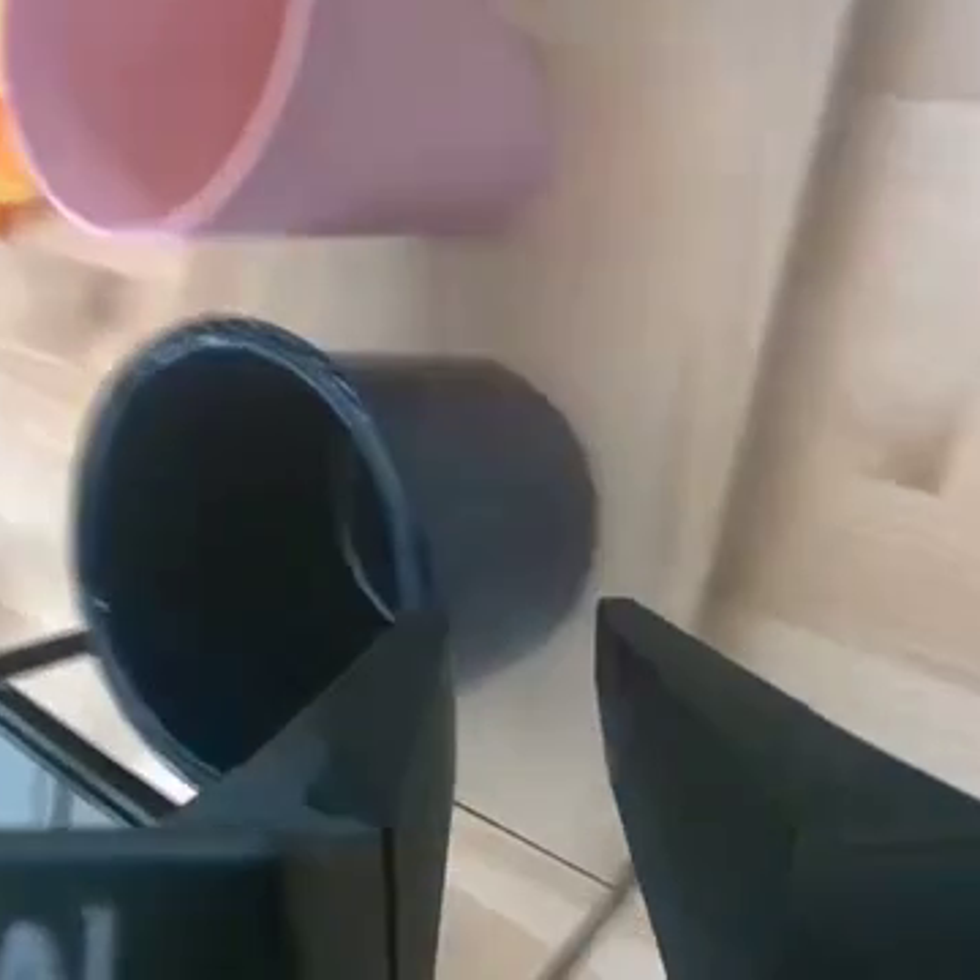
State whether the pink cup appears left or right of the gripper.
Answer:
left
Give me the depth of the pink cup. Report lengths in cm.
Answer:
15.5
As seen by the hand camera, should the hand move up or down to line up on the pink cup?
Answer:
up
